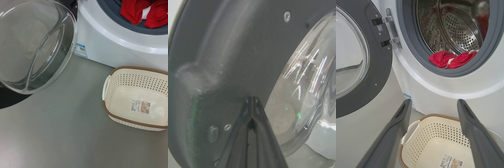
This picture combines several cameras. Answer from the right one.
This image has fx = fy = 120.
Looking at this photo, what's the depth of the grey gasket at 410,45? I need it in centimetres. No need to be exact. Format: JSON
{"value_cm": 44}
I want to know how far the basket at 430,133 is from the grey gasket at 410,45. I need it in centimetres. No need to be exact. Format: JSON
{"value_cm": 37}
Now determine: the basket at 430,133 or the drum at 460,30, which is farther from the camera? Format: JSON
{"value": "drum"}
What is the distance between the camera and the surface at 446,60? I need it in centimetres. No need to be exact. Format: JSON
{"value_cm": 42}
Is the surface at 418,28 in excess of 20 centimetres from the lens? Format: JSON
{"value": true}
